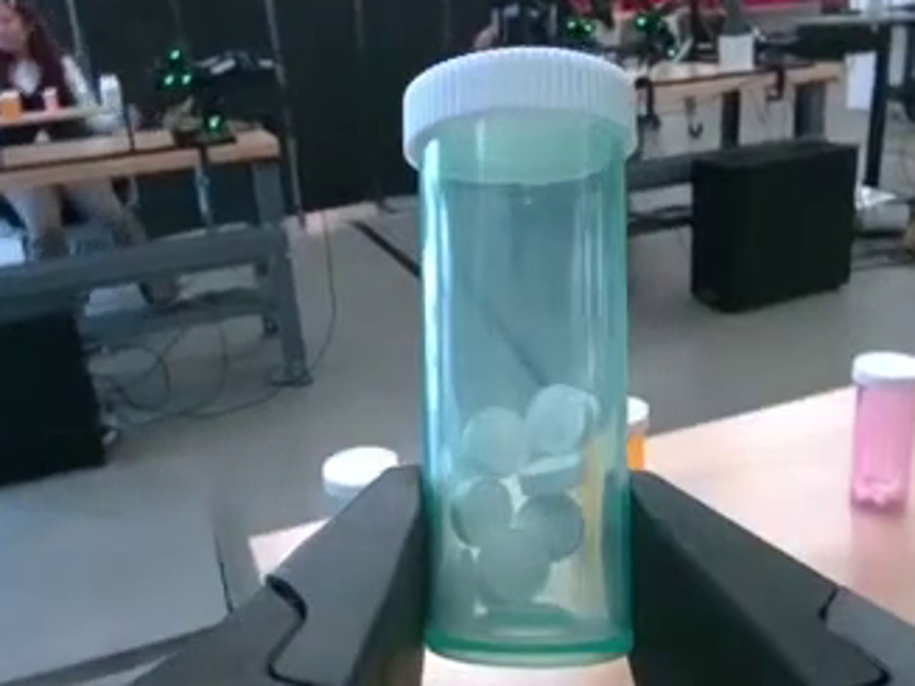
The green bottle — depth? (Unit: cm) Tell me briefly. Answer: The depth of the green bottle is 9.8 centimeters.
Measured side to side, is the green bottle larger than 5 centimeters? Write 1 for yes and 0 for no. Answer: 0
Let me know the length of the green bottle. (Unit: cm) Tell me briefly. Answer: The physical length of the green bottle comes to roughly 6.6 centimeters.
